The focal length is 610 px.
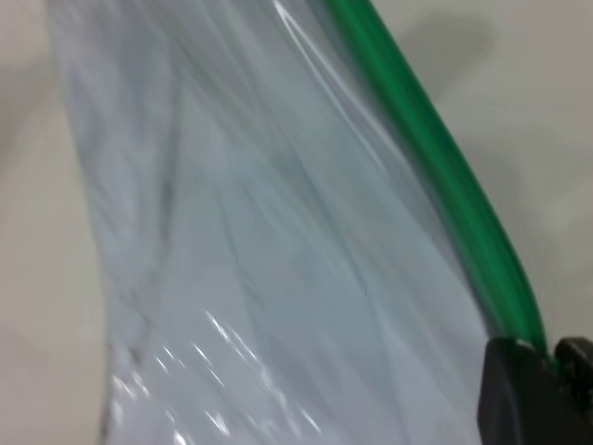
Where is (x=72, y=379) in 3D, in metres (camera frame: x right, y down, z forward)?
(-0.108, 0.076, 0.298)

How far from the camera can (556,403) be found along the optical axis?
0.098 m

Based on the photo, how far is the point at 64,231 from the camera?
1.120 ft

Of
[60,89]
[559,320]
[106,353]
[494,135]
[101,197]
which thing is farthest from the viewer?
[60,89]

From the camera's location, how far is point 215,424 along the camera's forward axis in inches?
10.51

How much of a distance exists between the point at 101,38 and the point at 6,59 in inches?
3.56

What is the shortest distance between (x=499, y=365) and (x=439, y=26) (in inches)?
8.41

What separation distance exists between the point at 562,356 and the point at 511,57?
19.0cm

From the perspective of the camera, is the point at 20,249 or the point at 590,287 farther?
the point at 20,249

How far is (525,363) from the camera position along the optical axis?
0.374 feet

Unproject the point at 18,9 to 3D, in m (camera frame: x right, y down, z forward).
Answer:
(-0.203, -0.156, 0.453)

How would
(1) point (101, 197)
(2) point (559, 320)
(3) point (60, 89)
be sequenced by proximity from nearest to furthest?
1. (2) point (559, 320)
2. (1) point (101, 197)
3. (3) point (60, 89)

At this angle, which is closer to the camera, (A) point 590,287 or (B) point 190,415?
(A) point 590,287

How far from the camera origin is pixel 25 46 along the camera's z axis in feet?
1.408

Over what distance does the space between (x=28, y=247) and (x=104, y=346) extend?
3.43 inches

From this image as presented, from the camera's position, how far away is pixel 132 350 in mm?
296

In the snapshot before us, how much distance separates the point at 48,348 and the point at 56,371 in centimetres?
1.4

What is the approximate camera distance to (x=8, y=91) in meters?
0.416

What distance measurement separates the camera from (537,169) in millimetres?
247

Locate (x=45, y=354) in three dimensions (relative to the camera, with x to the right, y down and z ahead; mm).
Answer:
(-125, 66, 310)

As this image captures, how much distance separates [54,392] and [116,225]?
8.8 cm

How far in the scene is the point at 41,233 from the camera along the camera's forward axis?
0.348 metres

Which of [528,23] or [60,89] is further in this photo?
[60,89]
